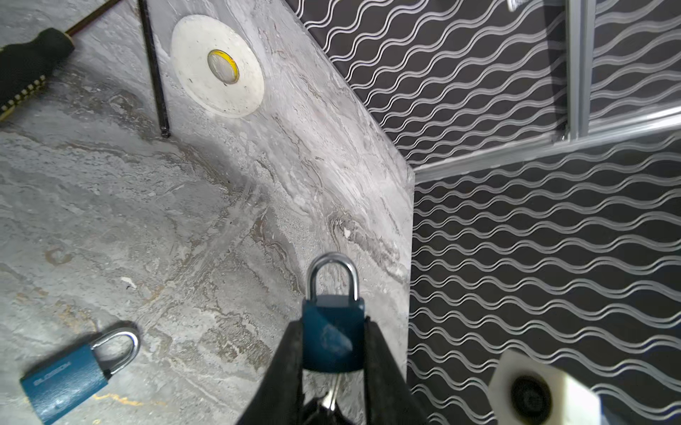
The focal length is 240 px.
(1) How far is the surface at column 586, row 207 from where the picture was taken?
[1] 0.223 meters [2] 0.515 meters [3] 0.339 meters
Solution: 2
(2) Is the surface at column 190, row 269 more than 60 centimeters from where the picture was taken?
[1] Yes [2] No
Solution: 2
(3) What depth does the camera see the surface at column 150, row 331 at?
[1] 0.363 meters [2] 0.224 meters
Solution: 2
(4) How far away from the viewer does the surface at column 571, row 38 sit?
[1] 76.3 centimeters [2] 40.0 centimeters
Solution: 2
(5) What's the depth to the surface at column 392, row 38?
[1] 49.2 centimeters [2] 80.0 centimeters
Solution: 1
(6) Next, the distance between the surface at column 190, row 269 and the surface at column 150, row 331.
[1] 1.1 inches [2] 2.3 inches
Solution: 2
